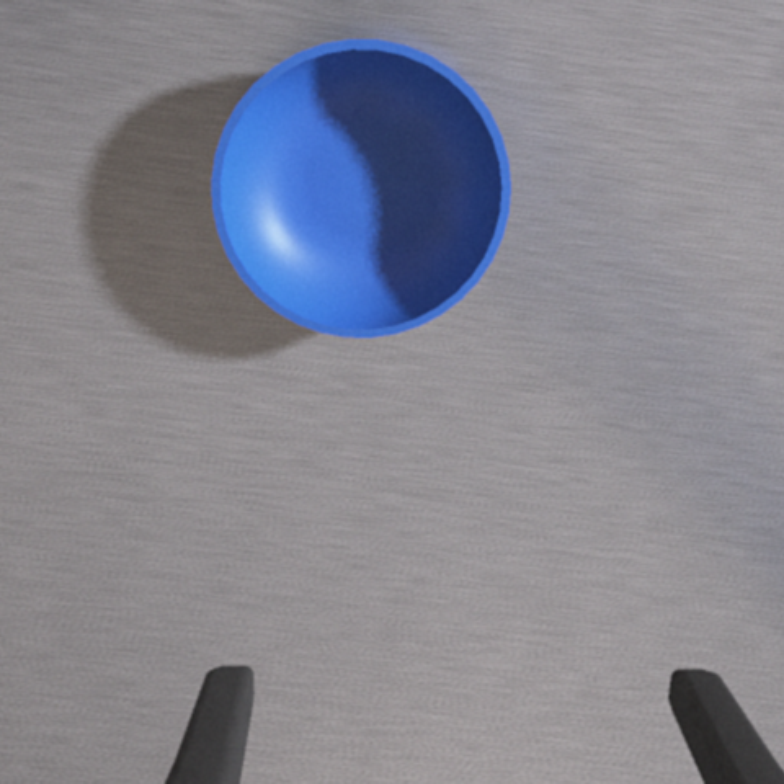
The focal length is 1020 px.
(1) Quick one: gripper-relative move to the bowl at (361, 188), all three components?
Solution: Left: 1.1 centimetres, up: 0.9 centimetres, forward: 26.8 centimetres.
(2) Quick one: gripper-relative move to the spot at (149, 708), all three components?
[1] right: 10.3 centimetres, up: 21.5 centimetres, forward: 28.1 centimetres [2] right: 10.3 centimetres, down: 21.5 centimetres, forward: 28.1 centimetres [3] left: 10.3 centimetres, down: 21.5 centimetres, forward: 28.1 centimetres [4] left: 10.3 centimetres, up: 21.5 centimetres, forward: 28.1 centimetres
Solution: 3
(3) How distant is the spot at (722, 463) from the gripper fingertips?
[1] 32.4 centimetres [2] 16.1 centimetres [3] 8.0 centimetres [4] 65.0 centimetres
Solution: 1
